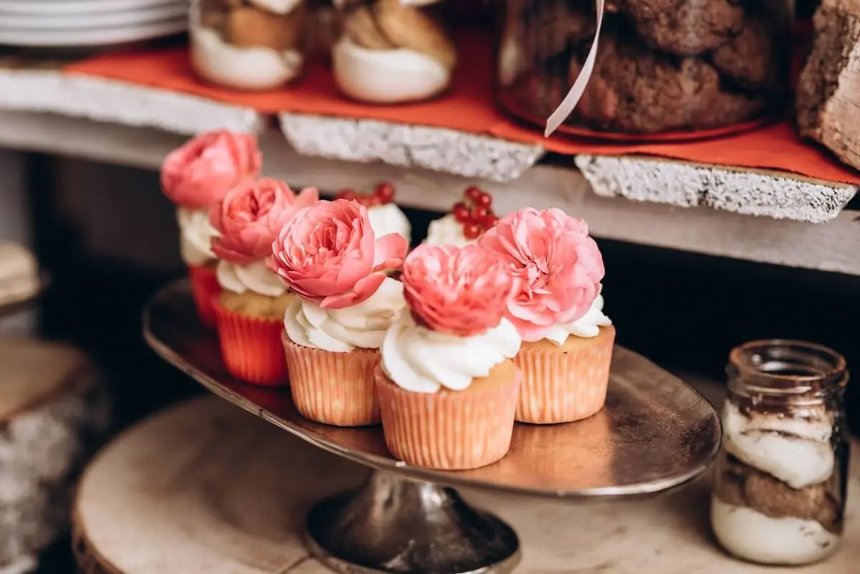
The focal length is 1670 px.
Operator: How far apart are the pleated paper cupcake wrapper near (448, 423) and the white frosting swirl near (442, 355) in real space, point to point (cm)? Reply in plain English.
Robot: It's about 3.2 centimeters.
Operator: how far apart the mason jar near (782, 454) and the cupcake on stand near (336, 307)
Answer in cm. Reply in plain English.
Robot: Approximately 23.3 centimeters.
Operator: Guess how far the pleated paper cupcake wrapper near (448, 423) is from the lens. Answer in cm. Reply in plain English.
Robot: Its depth is about 73.3 centimeters.
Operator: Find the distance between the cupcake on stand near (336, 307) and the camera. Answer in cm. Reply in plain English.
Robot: 75.9 centimeters.
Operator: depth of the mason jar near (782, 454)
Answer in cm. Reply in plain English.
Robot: Maybe 81.4 centimeters.
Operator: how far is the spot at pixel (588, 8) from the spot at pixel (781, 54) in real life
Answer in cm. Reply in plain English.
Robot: It's about 10.8 centimeters.
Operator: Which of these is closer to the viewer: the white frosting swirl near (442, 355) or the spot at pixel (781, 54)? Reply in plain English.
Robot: That would be the white frosting swirl near (442, 355).
